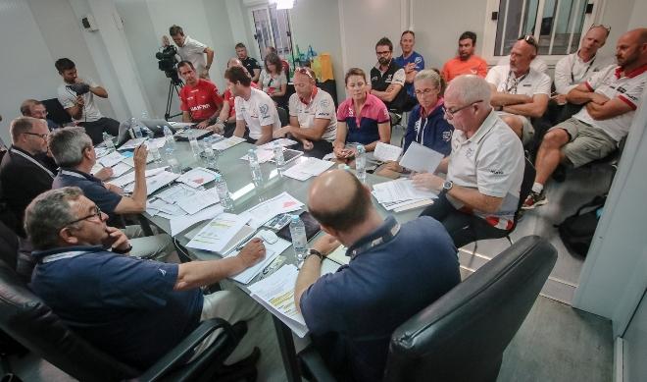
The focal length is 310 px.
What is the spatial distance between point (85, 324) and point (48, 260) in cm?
26

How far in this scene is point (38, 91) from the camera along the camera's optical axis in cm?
473

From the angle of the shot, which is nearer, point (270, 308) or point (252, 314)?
point (270, 308)

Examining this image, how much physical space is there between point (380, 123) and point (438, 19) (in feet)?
9.49

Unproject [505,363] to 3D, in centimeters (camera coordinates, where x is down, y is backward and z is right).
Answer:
(86, -157, 90)

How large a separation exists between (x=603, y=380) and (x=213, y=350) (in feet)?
5.75

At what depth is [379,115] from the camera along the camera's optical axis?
2652 millimetres

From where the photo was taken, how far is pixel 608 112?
2537mm

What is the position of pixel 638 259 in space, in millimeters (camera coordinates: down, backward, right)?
(324, -1486, 1488)

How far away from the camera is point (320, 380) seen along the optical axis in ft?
3.21

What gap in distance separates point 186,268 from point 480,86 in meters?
1.60

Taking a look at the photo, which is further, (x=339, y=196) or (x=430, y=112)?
(x=430, y=112)

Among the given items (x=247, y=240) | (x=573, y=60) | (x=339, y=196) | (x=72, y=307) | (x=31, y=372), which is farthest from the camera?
(x=573, y=60)

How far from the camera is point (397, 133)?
4320 mm

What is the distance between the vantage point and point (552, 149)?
2.75 metres

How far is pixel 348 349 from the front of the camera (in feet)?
3.28

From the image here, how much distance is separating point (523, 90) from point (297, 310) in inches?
127

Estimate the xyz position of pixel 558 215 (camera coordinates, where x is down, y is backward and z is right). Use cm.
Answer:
(20, -261, 194)

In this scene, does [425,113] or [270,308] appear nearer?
[270,308]

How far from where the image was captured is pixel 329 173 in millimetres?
948

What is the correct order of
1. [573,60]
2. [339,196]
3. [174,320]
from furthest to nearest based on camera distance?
[573,60] > [174,320] > [339,196]

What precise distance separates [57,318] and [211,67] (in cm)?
654

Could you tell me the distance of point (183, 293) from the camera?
1366 mm
